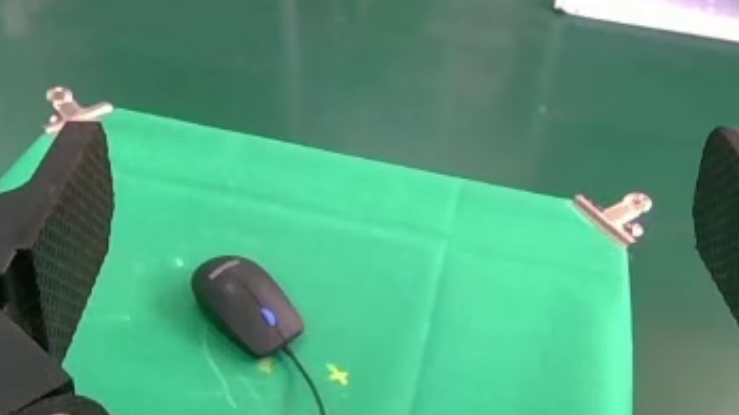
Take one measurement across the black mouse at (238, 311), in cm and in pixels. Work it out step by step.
Real size ≈ 5.5 cm
Edge pixels: (220, 329), (272, 278)
Size in pixels = √((272 - 220)² + (329 - 278)²) = 73 px
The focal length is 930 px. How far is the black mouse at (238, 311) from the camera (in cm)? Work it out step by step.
Distance from the camera = focal length × real size / size in pixels = 930 × 5.5 / 73 = 70.1 cm
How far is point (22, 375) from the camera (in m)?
0.09
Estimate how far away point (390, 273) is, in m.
0.81
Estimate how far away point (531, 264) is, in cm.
82.7
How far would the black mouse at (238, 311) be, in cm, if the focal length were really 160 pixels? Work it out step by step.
Distance from the camera = focal length × real size / size in pixels = 160 × 5.5 / 73 = 12.1 cm
